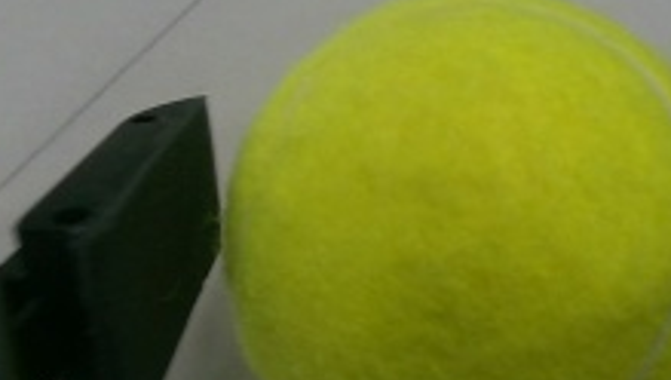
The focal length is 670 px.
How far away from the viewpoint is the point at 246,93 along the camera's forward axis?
13.4 centimetres

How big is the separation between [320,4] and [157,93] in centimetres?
3.8

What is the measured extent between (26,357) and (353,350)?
0.034 m

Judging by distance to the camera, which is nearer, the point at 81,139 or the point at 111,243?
the point at 111,243

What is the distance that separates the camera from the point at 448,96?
65 millimetres

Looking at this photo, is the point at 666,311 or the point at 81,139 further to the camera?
the point at 81,139

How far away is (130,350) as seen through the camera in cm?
7.8

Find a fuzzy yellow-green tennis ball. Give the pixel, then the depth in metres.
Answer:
(482, 246), 0.060 metres

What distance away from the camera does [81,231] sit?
0.235 feet

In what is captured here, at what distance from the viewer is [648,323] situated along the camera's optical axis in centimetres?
6.1

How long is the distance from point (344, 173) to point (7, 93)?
0.298 ft

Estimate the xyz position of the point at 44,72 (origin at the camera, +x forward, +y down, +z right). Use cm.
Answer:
(13.3, -2.2, -5.5)

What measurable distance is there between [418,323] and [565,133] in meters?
0.023

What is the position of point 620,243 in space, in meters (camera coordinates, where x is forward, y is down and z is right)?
(0.060, 0.005, 0.027)

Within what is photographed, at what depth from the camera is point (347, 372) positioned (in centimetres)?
6.6

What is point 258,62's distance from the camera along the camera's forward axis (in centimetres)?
13.6

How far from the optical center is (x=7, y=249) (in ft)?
0.396
